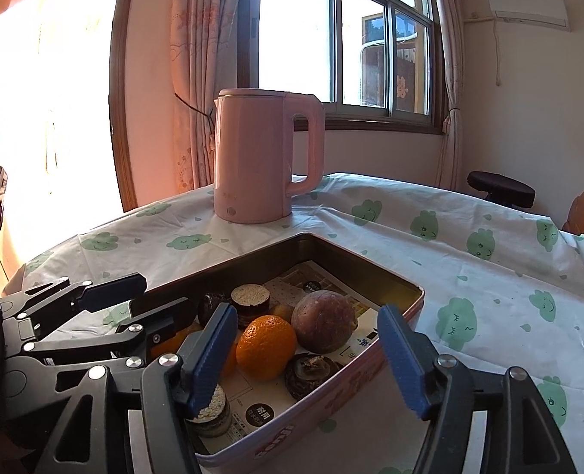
Input: Pixel (228, 38) is it farther from camera than pixel (406, 391)?
Output: yes
Input: What is the distance between pixel (302, 34) and the tin near (315, 406), measured point to point? Reply in plain English.
Output: A string stretched from pixel (302, 34) to the tin near (315, 406) would measure 154.0 cm.
Input: Camera-to-tin near (315, 406) range? Reply in plain English.
Output: The range from the camera to the tin near (315, 406) is 12.1 cm.
Input: Estimate the distance that separates pixel (110, 72) and pixel (228, 38). Reply in plain English.
Output: Straight-line distance, pixel (110, 72) to pixel (228, 38): 48.1 cm.
Input: Say the depth of pixel (110, 72). Reply in plain English.
Output: The distance from the camera to pixel (110, 72) is 68.3 cm.
